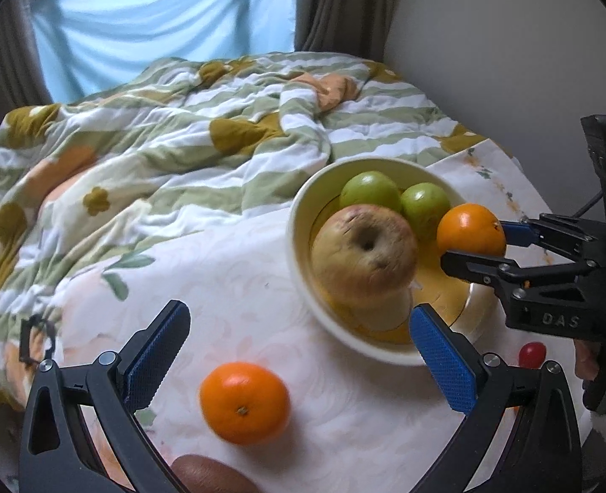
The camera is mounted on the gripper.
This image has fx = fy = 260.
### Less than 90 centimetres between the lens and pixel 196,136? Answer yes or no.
Yes.

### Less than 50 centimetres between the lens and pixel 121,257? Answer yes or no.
Yes.

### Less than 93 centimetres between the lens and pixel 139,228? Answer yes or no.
Yes.

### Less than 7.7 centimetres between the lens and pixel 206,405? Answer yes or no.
No.

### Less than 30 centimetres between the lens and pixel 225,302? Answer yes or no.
Yes.

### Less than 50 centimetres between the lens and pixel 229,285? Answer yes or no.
Yes.

